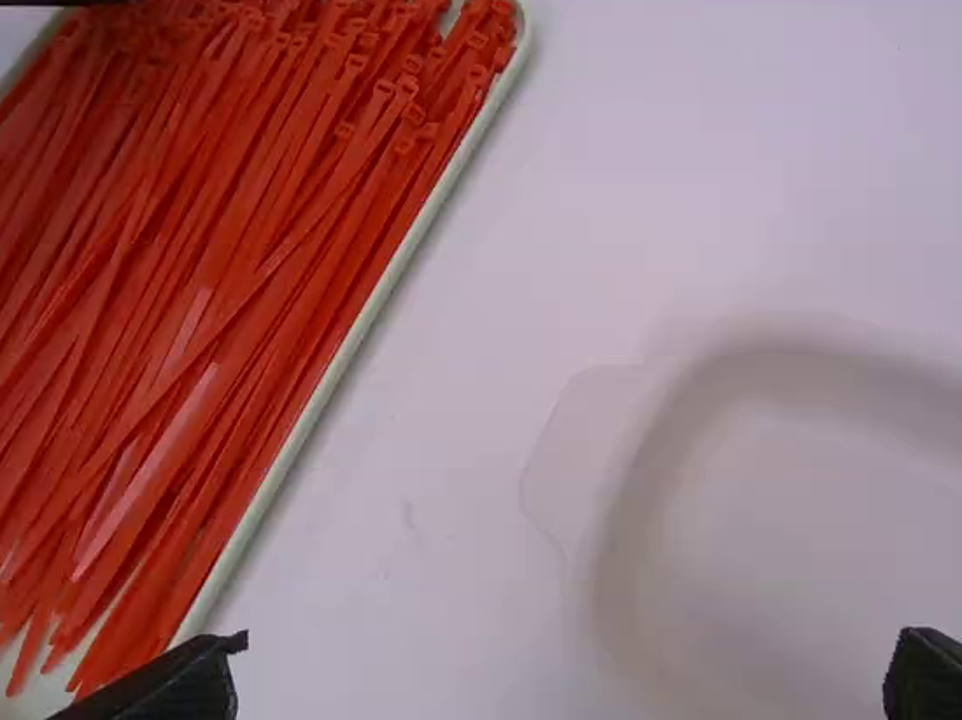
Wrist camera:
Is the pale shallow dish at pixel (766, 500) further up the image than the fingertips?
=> Yes.
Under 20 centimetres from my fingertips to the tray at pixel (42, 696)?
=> no
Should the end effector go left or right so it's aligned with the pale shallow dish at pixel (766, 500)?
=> Right, that's it.
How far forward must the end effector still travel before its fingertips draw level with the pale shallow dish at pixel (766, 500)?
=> About 5.5 inches.
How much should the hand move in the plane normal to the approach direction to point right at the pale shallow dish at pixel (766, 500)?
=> Shift 2.8 inches to the right and 2.4 inches down.
